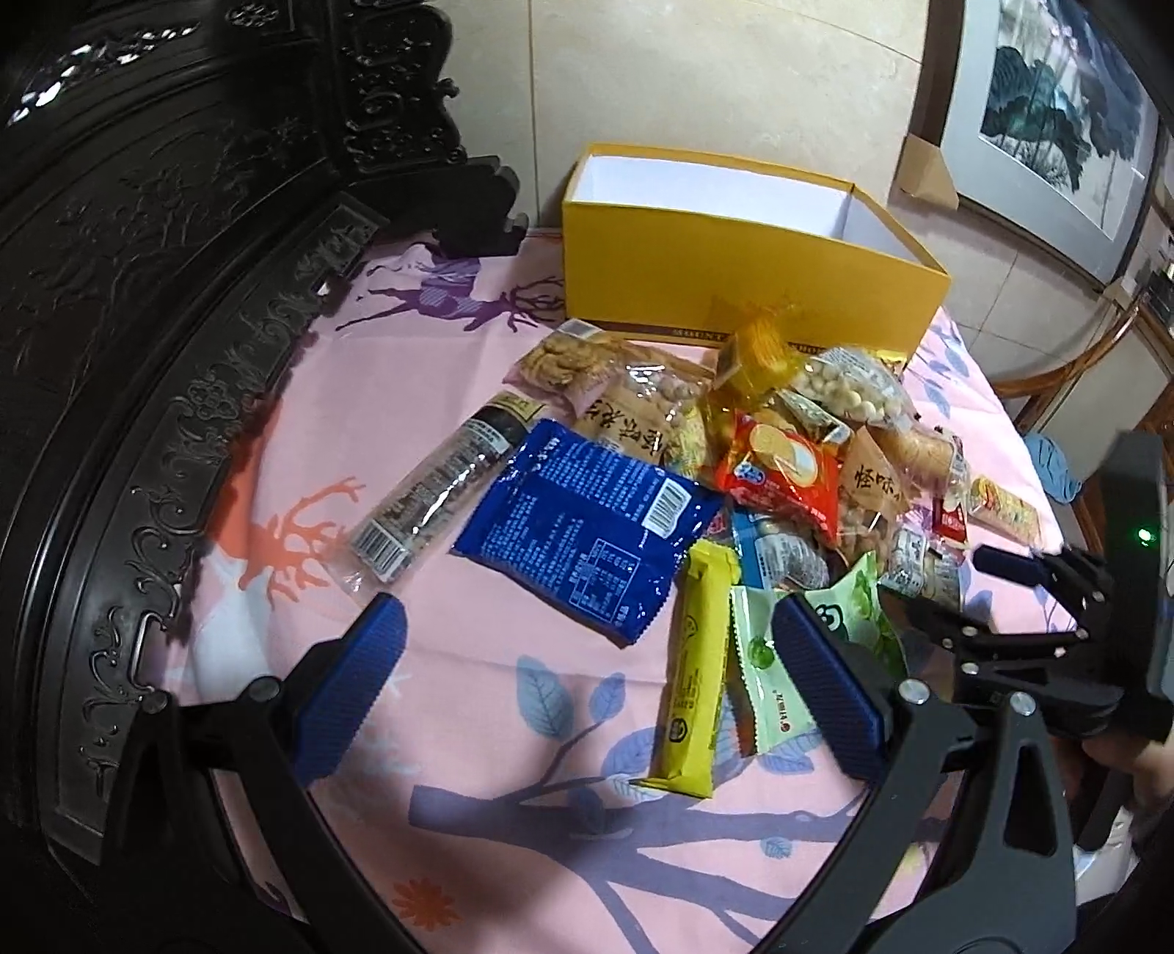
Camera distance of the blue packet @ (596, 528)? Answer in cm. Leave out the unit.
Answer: 22.5
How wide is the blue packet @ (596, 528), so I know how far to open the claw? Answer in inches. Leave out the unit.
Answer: 4.4
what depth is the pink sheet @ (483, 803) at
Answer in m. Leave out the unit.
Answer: 0.166
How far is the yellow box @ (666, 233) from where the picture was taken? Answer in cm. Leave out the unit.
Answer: 28.3
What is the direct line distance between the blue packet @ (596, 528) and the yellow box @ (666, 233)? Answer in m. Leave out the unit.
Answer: 0.209
